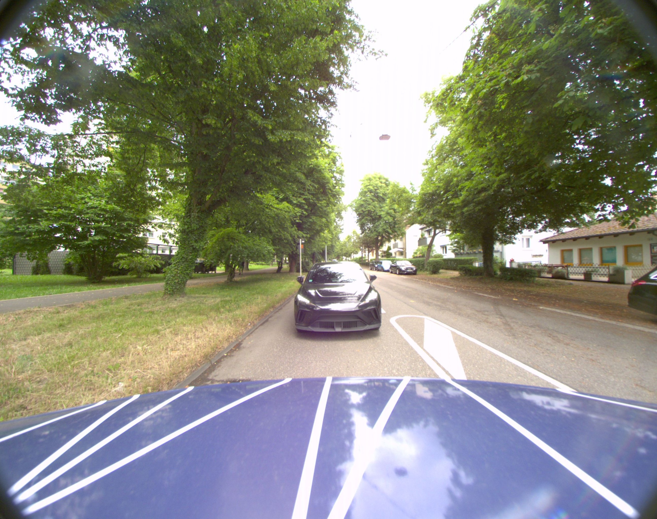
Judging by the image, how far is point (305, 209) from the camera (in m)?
17.3

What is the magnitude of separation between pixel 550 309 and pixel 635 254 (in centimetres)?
1210

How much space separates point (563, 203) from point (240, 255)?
16.1 meters

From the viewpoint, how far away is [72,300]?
8.22 m

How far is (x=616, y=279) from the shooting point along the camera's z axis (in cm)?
1161

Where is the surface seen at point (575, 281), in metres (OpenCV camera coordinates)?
(14.33, 1.15, 13.46)

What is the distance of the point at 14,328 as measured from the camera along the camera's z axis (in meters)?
4.93

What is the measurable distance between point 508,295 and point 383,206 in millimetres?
29974

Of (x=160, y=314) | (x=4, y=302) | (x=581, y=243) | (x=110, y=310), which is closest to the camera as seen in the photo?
(x=160, y=314)

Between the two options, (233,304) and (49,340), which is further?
(233,304)

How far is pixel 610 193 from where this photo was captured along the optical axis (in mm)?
8939

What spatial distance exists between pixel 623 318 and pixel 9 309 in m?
17.1

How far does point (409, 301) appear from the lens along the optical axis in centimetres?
872

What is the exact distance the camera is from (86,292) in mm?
9827

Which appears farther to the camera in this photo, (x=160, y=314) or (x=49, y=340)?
(x=160, y=314)

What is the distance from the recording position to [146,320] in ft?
17.6

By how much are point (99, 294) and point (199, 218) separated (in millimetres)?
6770

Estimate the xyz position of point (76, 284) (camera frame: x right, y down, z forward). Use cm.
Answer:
(-1468, 132, 1338)

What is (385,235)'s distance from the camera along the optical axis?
4282 cm

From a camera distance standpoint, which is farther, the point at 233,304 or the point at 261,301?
the point at 261,301

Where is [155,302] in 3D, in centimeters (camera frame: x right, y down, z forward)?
(-604, 141, 800)

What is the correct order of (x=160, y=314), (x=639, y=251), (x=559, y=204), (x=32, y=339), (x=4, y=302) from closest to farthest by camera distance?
(x=32, y=339), (x=160, y=314), (x=4, y=302), (x=559, y=204), (x=639, y=251)

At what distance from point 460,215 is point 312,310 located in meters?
10.4
